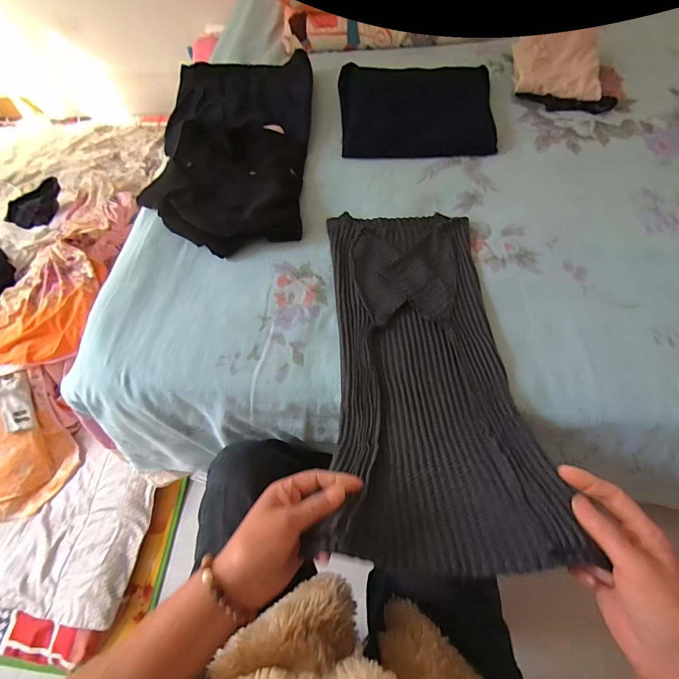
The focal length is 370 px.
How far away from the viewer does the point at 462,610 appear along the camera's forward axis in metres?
0.448

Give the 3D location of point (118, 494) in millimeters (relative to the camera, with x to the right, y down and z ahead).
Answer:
(-530, 372, 892)

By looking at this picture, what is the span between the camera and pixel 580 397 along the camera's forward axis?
48.5cm

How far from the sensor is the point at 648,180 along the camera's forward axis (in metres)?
0.662

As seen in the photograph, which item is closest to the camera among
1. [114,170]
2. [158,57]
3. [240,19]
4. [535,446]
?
[535,446]

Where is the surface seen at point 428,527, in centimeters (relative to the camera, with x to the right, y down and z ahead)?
(8.7, 18.3, 36.2)

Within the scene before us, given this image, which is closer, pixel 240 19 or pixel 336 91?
pixel 336 91

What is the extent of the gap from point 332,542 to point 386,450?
0.512ft

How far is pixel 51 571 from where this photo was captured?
82.7 centimetres

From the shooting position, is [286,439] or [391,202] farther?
[391,202]

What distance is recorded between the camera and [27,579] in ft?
2.704

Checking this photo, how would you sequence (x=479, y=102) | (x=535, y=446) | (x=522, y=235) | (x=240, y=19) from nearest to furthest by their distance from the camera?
(x=535, y=446) → (x=522, y=235) → (x=479, y=102) → (x=240, y=19)

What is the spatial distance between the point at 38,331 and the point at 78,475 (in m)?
0.375

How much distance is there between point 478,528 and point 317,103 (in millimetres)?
874

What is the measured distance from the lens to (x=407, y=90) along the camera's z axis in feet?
2.443

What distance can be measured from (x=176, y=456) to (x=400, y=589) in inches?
17.42

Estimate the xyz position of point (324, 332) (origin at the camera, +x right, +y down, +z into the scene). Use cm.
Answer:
(-2.3, -1.1, 55.9)

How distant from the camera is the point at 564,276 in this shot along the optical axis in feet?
1.887

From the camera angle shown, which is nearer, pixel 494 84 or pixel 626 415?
pixel 626 415

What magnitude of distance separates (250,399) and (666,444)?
54.9 centimetres

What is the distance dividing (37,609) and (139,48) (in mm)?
2026

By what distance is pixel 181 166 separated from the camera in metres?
0.698

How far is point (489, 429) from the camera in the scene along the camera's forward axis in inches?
17.72
